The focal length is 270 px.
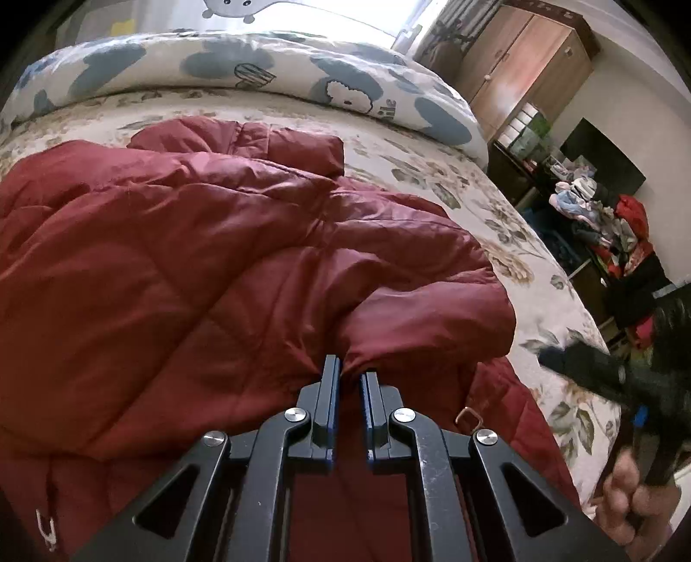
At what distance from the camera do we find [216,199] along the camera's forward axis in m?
0.138

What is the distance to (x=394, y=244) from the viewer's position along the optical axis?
0.165 meters

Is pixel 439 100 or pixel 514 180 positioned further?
pixel 514 180

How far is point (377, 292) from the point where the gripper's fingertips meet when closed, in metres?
0.042

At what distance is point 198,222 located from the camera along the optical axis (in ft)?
0.436

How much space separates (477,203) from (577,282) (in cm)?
145.7

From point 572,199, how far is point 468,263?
1.778 metres

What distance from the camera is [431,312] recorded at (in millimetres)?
135

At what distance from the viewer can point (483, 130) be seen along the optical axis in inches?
69.08

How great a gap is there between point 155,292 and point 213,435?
0.091 metres

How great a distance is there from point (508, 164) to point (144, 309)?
2338 millimetres

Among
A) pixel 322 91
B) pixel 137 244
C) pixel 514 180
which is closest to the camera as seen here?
pixel 137 244

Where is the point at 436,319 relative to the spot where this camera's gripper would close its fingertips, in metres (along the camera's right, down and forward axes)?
(0.044, -0.020, 0.002)

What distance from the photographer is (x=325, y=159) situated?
25.6 centimetres

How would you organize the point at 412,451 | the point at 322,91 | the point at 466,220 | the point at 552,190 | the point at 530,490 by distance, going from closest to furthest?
the point at 530,490 → the point at 412,451 → the point at 466,220 → the point at 322,91 → the point at 552,190

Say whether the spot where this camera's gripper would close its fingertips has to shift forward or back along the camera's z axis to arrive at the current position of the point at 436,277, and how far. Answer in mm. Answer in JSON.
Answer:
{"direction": "forward", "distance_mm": 39}

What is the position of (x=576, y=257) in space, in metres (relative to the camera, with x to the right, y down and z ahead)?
(1.540, -0.227, 1.345)

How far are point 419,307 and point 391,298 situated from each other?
0.053 ft

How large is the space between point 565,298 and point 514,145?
1.767 m

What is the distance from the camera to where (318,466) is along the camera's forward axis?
63 millimetres

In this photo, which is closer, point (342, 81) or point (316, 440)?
point (316, 440)

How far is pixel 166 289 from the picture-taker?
0.121 metres

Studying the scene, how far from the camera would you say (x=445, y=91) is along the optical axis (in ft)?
2.880

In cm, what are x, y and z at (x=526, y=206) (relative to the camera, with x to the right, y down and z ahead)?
(134.8, -64.8, 167.8)

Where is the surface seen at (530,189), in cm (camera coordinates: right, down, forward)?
(137.2, -76.7, 161.0)

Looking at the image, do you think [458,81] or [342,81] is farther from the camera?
[458,81]

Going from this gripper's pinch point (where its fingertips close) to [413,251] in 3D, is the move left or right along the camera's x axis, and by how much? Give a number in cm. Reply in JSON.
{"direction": "right", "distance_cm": 4.1}
